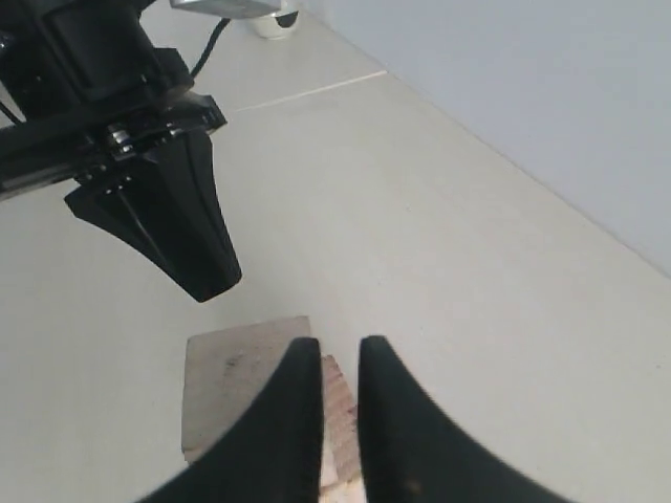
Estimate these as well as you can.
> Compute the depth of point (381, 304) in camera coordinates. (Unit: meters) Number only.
0.476
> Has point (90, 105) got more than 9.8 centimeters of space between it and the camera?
Yes.
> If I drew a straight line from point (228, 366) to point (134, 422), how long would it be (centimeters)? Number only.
30.2
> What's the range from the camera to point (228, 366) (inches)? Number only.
6.2
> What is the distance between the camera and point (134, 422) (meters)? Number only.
0.410
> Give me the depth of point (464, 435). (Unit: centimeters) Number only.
7.8
